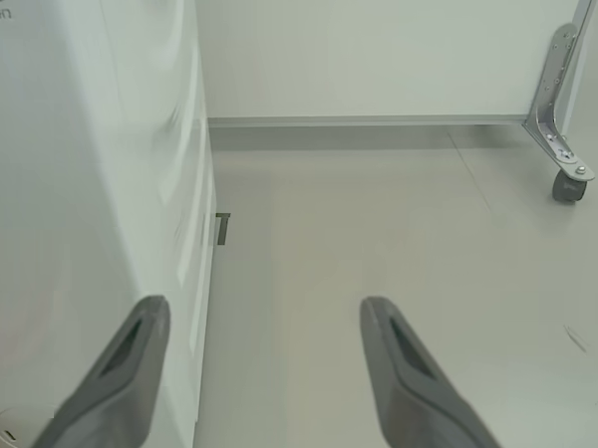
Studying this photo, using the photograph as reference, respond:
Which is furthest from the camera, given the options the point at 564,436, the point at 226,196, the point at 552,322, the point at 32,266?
the point at 226,196

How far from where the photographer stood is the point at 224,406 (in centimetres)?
49.9

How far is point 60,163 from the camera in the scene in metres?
0.222

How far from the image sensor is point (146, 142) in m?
0.305

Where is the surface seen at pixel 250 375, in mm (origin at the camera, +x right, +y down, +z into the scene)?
(-55, 168, 533)

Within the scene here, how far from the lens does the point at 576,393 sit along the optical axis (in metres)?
0.541

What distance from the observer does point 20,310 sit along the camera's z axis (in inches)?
10.98

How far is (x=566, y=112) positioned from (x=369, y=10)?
39.2 cm

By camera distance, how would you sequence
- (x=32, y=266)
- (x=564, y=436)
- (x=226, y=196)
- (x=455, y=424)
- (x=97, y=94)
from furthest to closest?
1. (x=226, y=196)
2. (x=564, y=436)
3. (x=32, y=266)
4. (x=97, y=94)
5. (x=455, y=424)

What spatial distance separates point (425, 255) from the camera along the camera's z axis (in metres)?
0.712

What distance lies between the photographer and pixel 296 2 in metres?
0.757

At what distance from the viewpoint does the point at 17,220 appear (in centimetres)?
23.9

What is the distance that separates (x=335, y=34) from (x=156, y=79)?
0.510 metres

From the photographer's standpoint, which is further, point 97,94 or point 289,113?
point 289,113

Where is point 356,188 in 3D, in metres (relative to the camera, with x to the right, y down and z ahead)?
(0.091, -0.058, 0.839)

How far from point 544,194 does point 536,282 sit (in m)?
0.224

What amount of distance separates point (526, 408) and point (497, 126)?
25.32 inches

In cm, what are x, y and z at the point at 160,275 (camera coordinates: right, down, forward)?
(-9.6, 3.5, 33.0)

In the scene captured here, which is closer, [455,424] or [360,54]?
[455,424]

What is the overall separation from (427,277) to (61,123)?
55.4 cm

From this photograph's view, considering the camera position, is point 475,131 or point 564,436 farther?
point 475,131

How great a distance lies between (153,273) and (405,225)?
52.2 centimetres

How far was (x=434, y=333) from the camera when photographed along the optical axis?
0.598 m
